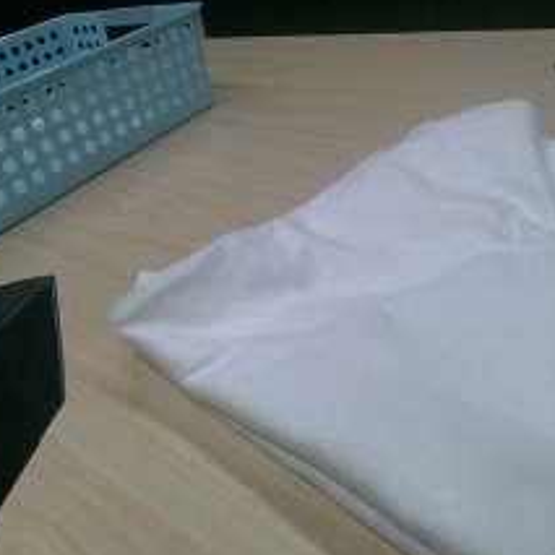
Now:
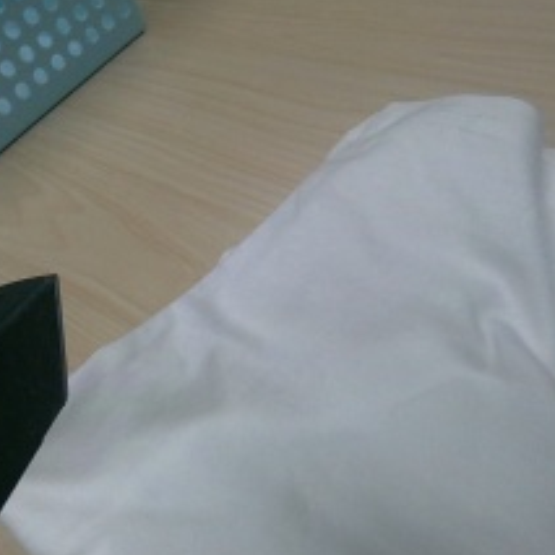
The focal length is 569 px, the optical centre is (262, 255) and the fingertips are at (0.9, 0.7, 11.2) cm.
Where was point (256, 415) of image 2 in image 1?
[341, 284]
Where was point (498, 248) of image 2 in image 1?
[516, 180]
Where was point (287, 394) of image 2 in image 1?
[363, 270]
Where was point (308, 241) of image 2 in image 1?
[375, 184]
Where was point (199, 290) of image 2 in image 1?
[293, 216]
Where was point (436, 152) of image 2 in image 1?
[466, 133]
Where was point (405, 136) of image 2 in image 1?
[442, 128]
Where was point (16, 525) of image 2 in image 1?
[157, 346]
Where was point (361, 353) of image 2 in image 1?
[420, 243]
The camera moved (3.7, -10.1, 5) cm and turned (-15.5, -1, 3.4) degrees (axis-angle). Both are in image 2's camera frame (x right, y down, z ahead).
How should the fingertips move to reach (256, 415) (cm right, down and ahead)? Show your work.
In image 1: (341, 284)
Lens distortion: small
With the camera's turn undone = (341, 284) rotated by (15.5, 1, -3.4) degrees = (350, 123)
Shift in y = 123 − 415 = -292 px
Pixels from centre = 123 − 255 = -132 px
Depth = (focal length × move down − pixels from centre × move ahead) / shift = (569 × (-10.1) − (-132) × 5) / (-292) = (-5746.9 − (-660)) / (-292) = -5086.9 / (-292) = 17.4 cm
Right of the camera = (x − centre x) × depth / focal length = (256 − 262) × 17.4 / 569 = -0.2 cm
Down from the camera = (y − centre y) × depth / focal length = (415 − 255) × 17.4 / 569 = 4.9 cm
Offset = (right, down, depth) − fingertips = (-0.2, 4.9, 17.4) − (0.9, 0.7, 11.2) = (-1.1, 4.2, 6.2) cm
Between the fingers? no
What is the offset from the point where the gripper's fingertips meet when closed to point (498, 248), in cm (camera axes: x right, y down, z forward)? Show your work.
In image 1: (516, 180)
Lens distortion: small
With the camera's turn undone = (516, 180) rotated by (15.5, 1, -3.4) degrees = (539, -5)
Shift in y = -5 − 248 = -253 px
Pixels from centre = -5 − 255 = -260 px
Depth = (focal length × move down − pixels from centre × move ahead) / shift = (569 × (-10.1) − (-260) × 5) / (-253) = (-5746.9 − (-1300)) / (-253) = -4446.9 / (-253) = 17.6 cm
Right of the camera = (x − centre x) × depth / focal length = (498 − 262) × 17.6 / 569 = 7.3 cm
Down from the camera = (y − centre y) × depth / focal length = (248 − 255) × 17.6 / 569 = -0.2 cm
Offset = (right, down, depth) − fingertips = (7.3, -0.2, 17.6) − (0.9, 0.7, 11.2) = (6.4, -0.9, 6.4) cm
Between the fingers? no
